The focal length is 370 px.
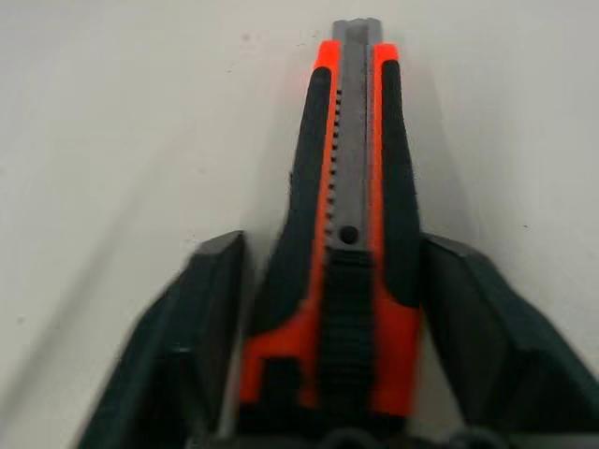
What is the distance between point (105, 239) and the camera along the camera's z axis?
0.360ft

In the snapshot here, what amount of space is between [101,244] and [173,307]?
0.182 ft

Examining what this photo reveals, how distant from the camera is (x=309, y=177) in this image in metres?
0.094

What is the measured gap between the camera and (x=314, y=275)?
8.0cm

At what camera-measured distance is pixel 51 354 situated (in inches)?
3.73

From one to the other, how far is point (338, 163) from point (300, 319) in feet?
0.142

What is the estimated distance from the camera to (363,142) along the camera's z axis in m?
0.102

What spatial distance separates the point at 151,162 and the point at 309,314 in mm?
79

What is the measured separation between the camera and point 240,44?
0.494 feet

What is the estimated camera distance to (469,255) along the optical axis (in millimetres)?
76

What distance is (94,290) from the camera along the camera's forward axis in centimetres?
10.3

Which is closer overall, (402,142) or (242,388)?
(242,388)

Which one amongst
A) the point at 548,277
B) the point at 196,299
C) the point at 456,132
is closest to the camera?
the point at 196,299

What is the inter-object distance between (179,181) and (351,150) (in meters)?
0.056

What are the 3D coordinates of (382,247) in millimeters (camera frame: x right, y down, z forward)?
(19, 5, 84)

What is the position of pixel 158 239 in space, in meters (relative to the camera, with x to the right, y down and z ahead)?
(-0.041, 0.004, 0.109)

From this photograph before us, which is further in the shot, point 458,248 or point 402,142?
point 402,142

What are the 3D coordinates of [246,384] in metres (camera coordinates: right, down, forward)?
(-0.010, 0.032, 0.075)

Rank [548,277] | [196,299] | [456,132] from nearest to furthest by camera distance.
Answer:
[196,299] < [548,277] < [456,132]

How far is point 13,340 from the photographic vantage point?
9.6 cm

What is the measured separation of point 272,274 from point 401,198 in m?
0.037

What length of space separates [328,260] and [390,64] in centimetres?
7.4

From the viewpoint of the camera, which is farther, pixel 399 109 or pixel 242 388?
pixel 399 109
